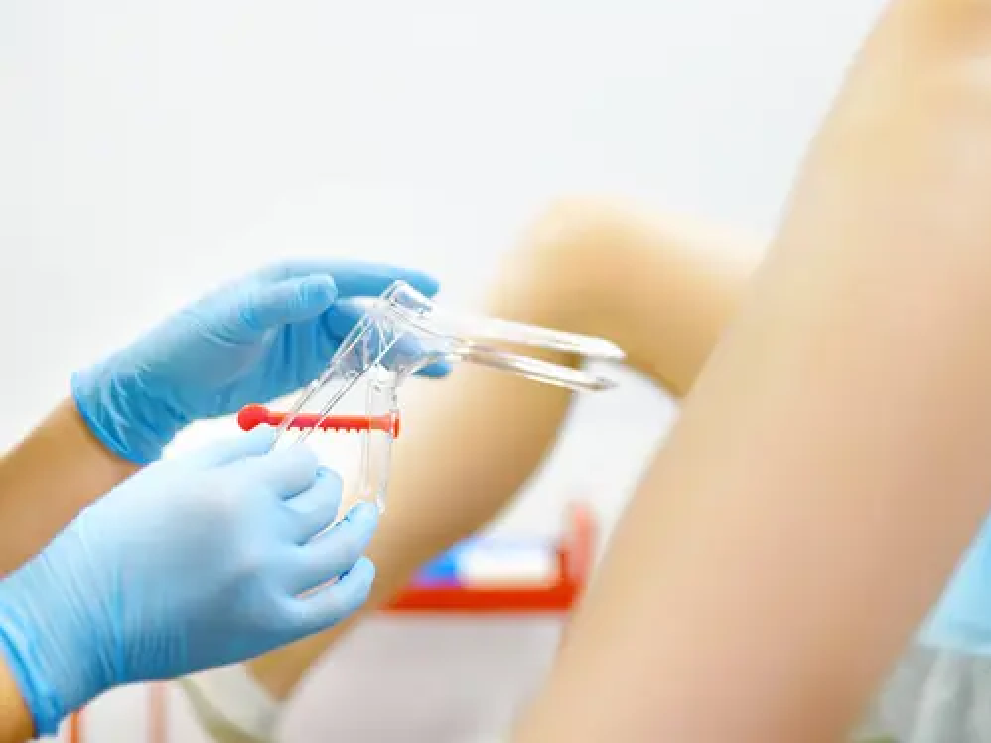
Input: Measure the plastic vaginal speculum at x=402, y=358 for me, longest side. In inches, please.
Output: 7 inches, roughly.
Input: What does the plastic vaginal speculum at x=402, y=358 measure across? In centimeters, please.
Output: Around 10 centimeters, I'd say.
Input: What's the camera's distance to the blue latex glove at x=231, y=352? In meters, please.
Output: The depth is 0.82 meters.
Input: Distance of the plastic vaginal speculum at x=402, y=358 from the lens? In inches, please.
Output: 30 inches from the camera.
